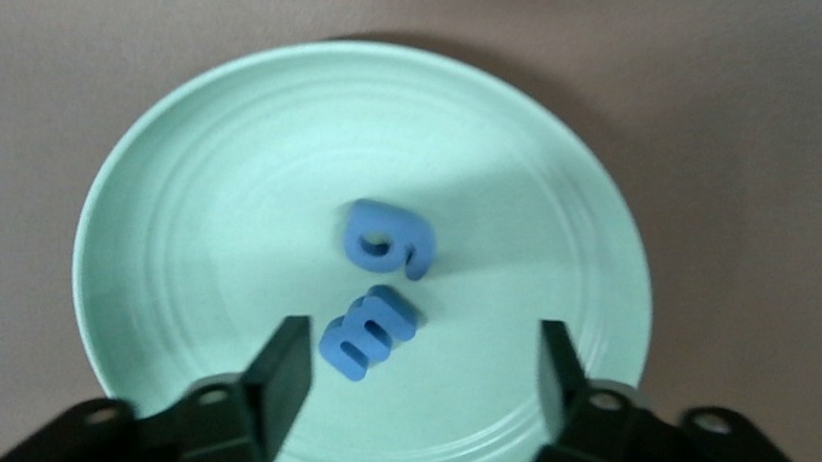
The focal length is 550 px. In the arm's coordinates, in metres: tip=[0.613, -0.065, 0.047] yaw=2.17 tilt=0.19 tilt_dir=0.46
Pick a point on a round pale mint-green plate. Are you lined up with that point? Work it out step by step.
Round pale mint-green plate: pixel (214, 219)
Spot straight below the gripper: (435, 283)
Offset right in the picture ≈ -0.081 m
Offset up in the picture ≈ 0.027 m
Picture right, in the arm's axes = (cos(yaw), sin(yaw)) = (cos(2.17), sin(2.17)) = (-0.564, 0.826)
Picture up, in the arm's axes = (-sin(yaw), cos(yaw)) = (-0.826, -0.564)
Move = offset right * picture right + offset up * picture up = -0.081 * (-0.564, 0.826) + 0.027 * (-0.826, -0.564) = (0.023, -0.082) m
New position = tip + move = (0.613, -0.065) + (0.023, -0.082) = (0.636, -0.147) m
Distance to move = sqrt(0.023^2 + (-0.082)^2) = 0.085 m
Lined up (within 0.02 m)? 0.085 >= 0.02, so no
